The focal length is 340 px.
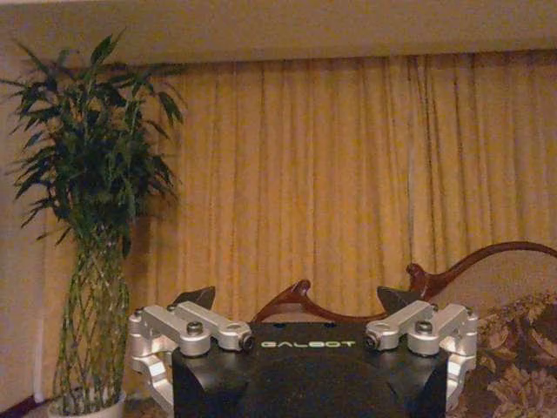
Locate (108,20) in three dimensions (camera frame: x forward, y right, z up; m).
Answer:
(1.828, -0.923, 1.035)

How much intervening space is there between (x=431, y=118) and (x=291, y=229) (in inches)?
47.42

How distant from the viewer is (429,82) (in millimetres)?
2328

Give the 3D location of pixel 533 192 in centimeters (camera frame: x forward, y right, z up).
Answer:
(222.2, 165.5, 13.1)

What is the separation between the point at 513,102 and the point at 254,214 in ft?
6.233

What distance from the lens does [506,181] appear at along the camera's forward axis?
7.348 feet

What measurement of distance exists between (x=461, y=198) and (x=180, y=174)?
6.211 ft

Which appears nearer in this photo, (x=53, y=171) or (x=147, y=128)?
(x=53, y=171)

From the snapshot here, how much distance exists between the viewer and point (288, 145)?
7.666 feet

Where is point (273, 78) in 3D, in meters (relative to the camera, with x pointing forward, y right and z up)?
(2.385, -0.044, 0.935)

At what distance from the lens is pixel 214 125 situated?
238.5 centimetres

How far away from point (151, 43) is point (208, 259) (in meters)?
1.415

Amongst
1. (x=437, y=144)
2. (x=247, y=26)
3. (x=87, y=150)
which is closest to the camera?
(x=87, y=150)

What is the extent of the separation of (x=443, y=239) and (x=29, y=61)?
294.4 centimetres

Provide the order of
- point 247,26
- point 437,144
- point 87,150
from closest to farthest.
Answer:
point 87,150, point 247,26, point 437,144

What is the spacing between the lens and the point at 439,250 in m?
2.205

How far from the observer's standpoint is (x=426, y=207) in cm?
223.3

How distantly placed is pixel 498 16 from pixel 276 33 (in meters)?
1.211

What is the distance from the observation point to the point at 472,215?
87.71 inches

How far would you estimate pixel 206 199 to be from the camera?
2349mm

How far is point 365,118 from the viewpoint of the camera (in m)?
2.315

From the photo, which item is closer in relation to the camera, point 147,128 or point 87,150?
point 87,150
